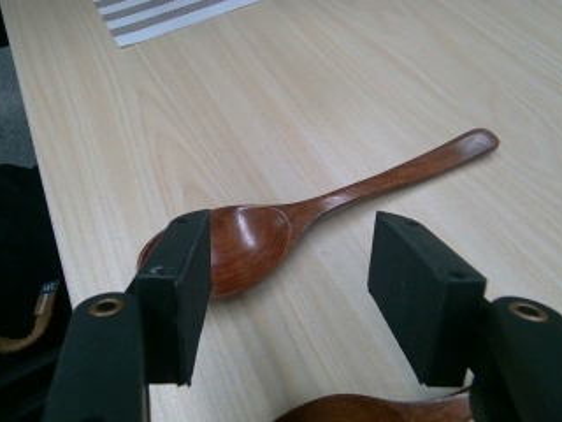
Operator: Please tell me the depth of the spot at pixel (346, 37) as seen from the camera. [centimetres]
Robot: 25.9
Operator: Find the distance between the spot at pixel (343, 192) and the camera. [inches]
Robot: 7.1
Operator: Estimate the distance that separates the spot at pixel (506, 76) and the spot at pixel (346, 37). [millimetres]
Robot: 100
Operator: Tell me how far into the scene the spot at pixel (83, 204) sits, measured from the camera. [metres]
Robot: 0.187
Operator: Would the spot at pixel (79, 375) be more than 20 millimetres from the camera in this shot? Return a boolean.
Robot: True
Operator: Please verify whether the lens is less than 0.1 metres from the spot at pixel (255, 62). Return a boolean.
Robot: False
